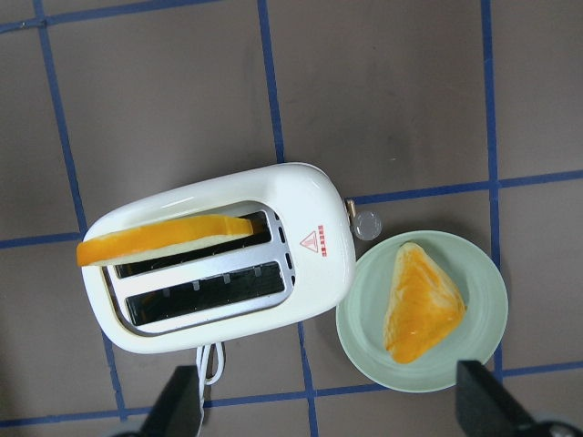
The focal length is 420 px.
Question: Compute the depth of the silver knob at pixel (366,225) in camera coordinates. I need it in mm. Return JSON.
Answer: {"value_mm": 497}

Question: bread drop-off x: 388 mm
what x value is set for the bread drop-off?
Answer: The bread drop-off x is set to 388 mm.

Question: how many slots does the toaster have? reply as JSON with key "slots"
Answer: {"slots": 2}

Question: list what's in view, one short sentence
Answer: There is a white toaster with a cord, some bread, a pale green plate and a tiled surface.

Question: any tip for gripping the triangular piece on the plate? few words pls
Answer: Grip gently, avoid squashing it.

